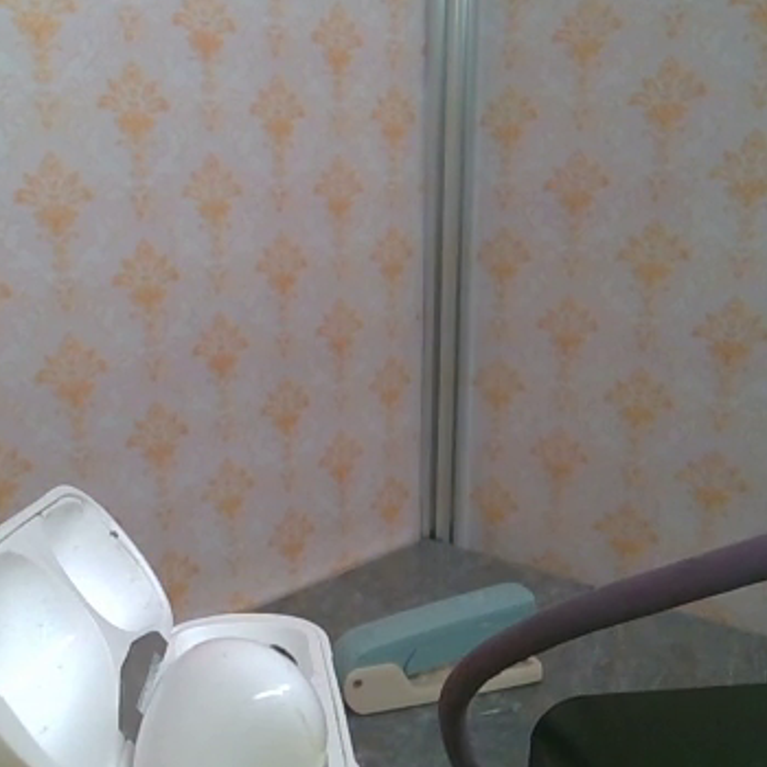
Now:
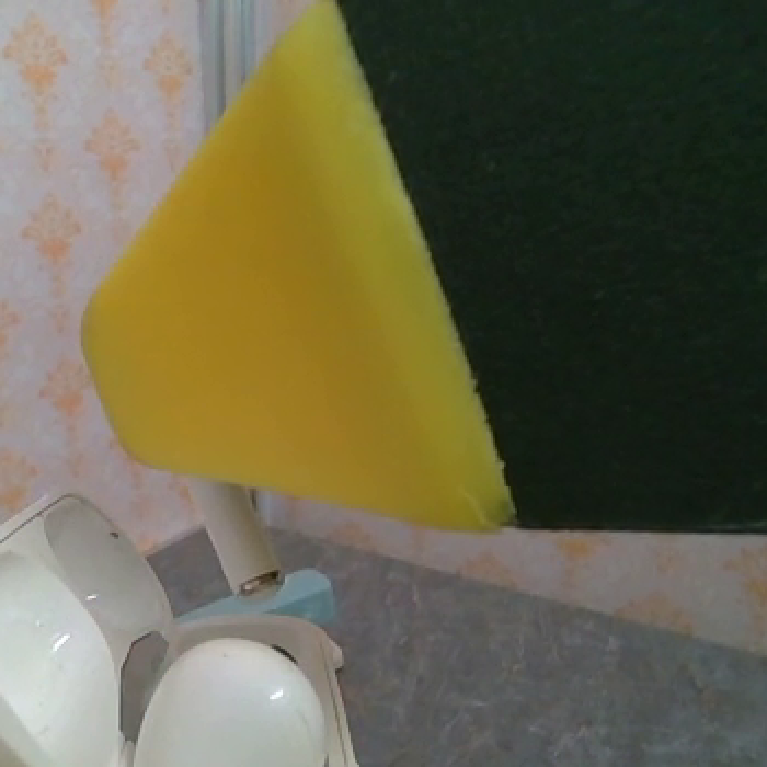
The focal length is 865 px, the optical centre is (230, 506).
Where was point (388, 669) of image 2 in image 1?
[589, 687]
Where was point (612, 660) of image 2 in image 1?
out of view
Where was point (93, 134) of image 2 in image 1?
[320, 179]
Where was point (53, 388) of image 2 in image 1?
[272, 409]
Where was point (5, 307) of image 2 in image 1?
[236, 334]
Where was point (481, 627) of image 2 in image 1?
[687, 656]
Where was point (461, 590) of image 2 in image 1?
[666, 620]
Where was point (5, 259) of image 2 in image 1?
[238, 291]
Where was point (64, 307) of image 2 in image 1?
[286, 335]
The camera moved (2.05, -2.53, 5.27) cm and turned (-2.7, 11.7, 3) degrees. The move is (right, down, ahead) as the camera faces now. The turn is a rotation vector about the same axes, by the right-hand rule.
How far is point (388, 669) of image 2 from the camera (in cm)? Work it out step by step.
Same point in image 1: (589, 687)
Lens distortion: small
Corrected for the turn = (589, 687) rotated by (2.7, -11.7, -3) degrees = (401, 622)
Disparity in y = 622 − 669 = -47 px
Pixels from centre = 622 − 506 = 116 px
Depth = (focal length × move down − pixels from centre × move ahead) / disparity = (865 × (-2.53) − 116 × 5.27) / (-47) = (-2188.45 − 611.32) / (-47) = -2799.77 / (-47) = 59.6 cm
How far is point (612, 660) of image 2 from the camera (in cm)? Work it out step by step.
Same point in image 1: out of view, so can't triangulate
Depth by eye ≈ 59.3 cm
